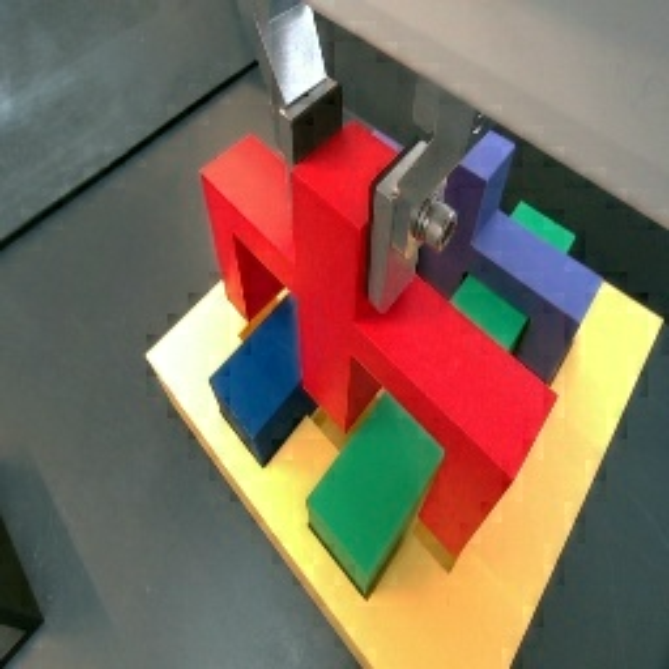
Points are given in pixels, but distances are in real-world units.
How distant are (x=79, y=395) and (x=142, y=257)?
10.9 cm

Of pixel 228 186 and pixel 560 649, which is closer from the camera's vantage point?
pixel 228 186

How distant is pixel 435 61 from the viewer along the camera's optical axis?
0.08 metres

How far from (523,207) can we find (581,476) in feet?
0.42

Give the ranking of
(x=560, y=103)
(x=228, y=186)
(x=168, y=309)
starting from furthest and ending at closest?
(x=168, y=309)
(x=228, y=186)
(x=560, y=103)

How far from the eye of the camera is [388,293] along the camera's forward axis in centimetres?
13.5

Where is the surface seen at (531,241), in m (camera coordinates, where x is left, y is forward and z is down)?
(-0.114, 0.225, -0.039)

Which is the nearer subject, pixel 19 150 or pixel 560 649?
pixel 560 649

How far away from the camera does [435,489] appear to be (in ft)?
0.52

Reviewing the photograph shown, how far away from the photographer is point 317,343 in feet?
0.57

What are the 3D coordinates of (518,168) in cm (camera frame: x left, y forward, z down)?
(-16.1, 34.1, -10.5)

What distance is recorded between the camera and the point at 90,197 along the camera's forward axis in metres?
0.41

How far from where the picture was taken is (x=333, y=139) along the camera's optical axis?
0.14m

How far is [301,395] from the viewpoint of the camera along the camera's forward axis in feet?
0.72

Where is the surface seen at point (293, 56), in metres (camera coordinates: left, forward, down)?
(0.010, 0.123, -0.063)

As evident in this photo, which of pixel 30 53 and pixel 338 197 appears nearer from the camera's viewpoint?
pixel 338 197

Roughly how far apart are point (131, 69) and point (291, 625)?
1.428 feet

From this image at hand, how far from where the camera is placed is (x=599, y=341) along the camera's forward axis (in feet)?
0.80

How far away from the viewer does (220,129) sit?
1.469ft

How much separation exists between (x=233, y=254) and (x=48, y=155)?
317mm

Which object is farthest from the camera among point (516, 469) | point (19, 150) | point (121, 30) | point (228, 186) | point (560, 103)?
point (121, 30)

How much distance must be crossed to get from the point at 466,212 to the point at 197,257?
0.792 feet

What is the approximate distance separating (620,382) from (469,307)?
0.10m
